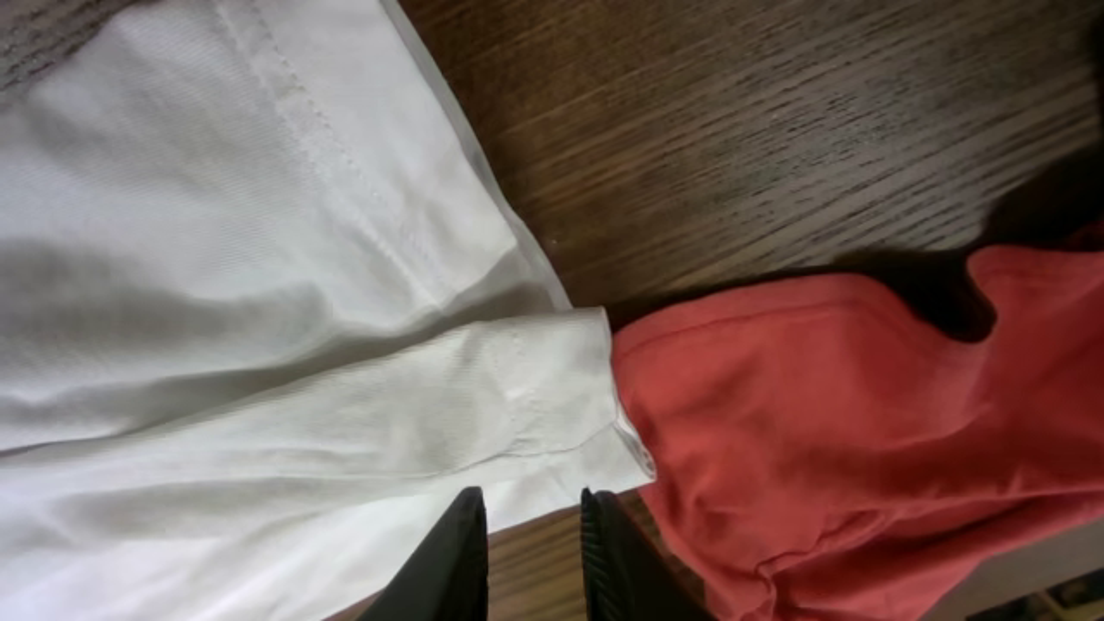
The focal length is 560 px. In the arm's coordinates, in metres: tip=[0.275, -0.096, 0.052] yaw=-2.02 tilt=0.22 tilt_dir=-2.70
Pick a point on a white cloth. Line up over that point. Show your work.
White cloth: pixel (269, 385)
Spot straight below the gripper: (518, 376)
Gap right in the picture ~ -0.056 m
Gap up in the picture ~ -0.003 m
Picture right, in the arm's axes = (cos(yaw), sin(yaw)) = (cos(-2.02), sin(-2.02)) = (-0.434, -0.901)
Picture up, in the arm's axes = (-sin(yaw), cos(yaw)) = (0.901, -0.434)
Move = gap right * picture right + gap up * picture up = -0.056 * (-0.434, -0.901) + (-0.003) * (0.901, -0.434) = (0.022, 0.052) m
Target = tip + move = (0.275, -0.096) + (0.022, 0.052) = (0.297, -0.044) m
Distance to move = sqrt(0.022**2 + 0.052**2) = 0.056 m
Already lined up (within 0.02 m)? 0.056 >= 0.02, so no
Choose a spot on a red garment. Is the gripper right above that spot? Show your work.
Red garment: pixel (880, 449)
Spot straight below the gripper: (518, 376)
Gap right in the picture ~ 0.125 m
Gap up in the picture ~ -0.061 m
Picture right, in the arm's axes = (cos(yaw), sin(yaw)) = (cos(-2.02), sin(-2.02)) = (-0.434, -0.901)
Picture up, in the arm's axes = (-sin(yaw), cos(yaw)) = (0.901, -0.434)
Move = gap right * picture right + gap up * picture up = 0.125 * (-0.434, -0.901) + (-0.061) * (0.901, -0.434) = (-0.109, -0.086) m
Target = tip + move = (0.275, -0.096) + (-0.109, -0.086) = (0.166, -0.182) m
Distance to move = sqrt((-0.109)**2 + (-0.086)**2) = 0.139 m
Lined up (within 0.02 m)? 0.139 >= 0.02, so no
